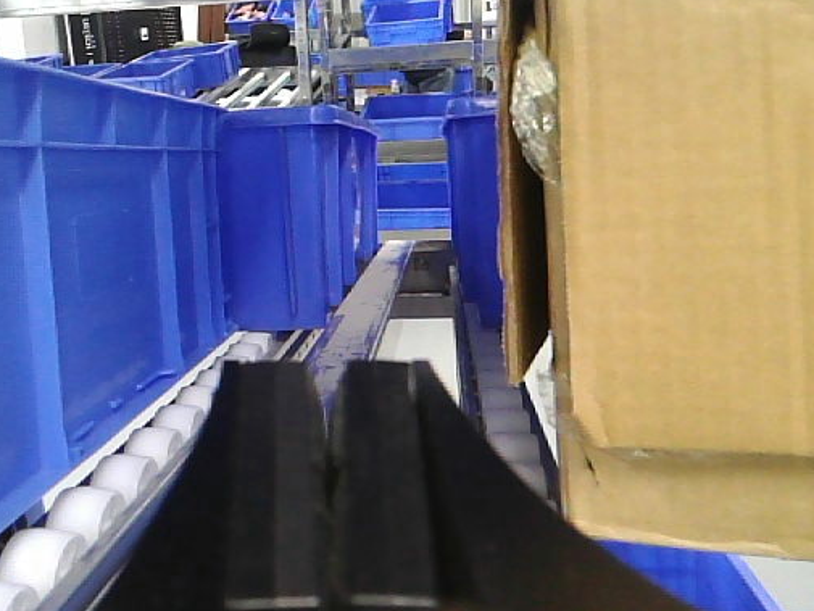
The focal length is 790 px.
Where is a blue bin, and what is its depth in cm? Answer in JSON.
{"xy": [471, 121], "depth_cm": 58.9}
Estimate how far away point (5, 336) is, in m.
0.292
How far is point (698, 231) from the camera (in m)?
0.253
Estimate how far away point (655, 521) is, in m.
0.272
